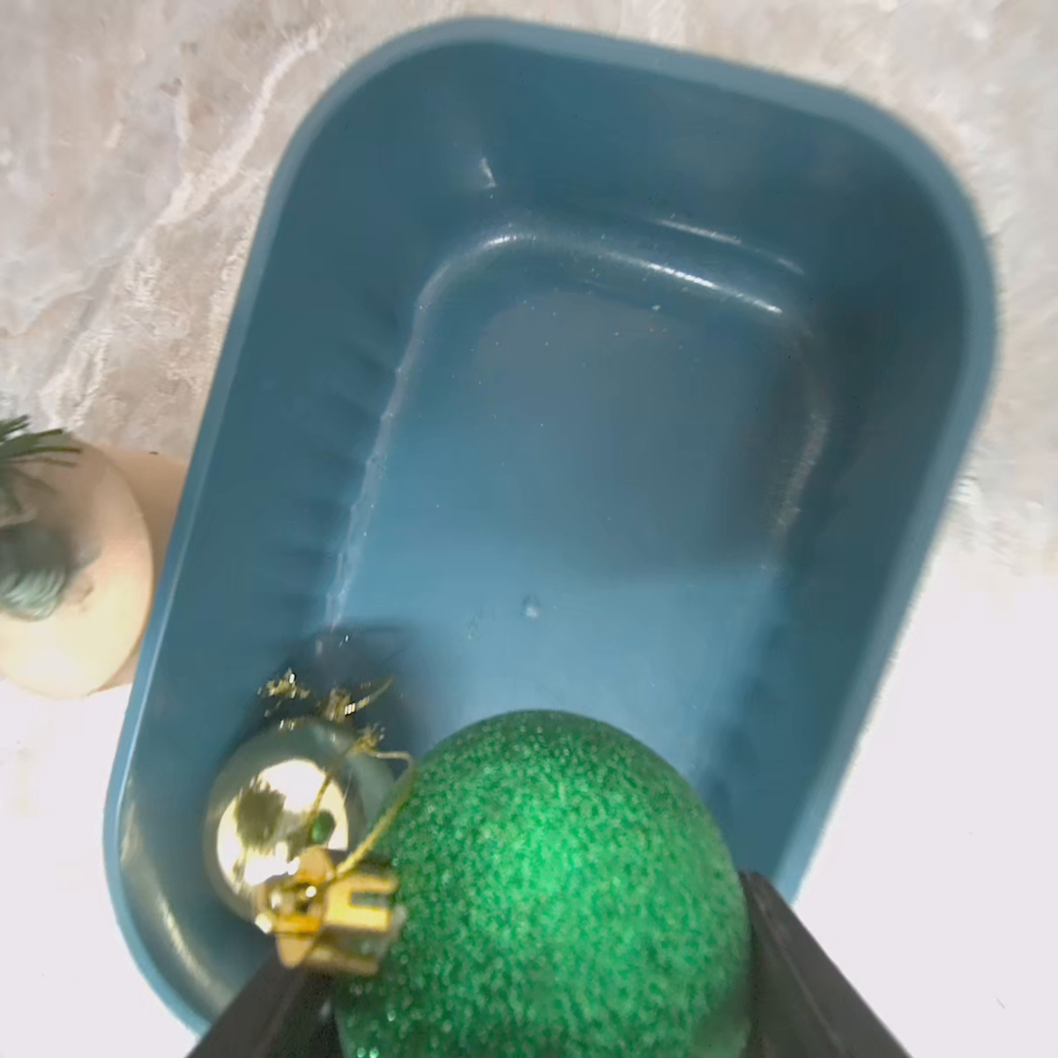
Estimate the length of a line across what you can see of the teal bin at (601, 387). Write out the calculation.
Actual span ≈ 16.8 cm
Edge pixels: (190, 472), (886, 658)
Span in pixels = √((886 − 190)² + (658 − 472)²) = 720 px
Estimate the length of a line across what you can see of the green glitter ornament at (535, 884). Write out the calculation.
Actual span ≈ 4.1 cm
Edge pixels: (400, 884), (739, 884)
Span in pixels = 739 − 400 = 339 px
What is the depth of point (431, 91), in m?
0.15
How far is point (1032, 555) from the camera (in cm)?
17.4
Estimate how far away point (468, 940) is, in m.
0.06
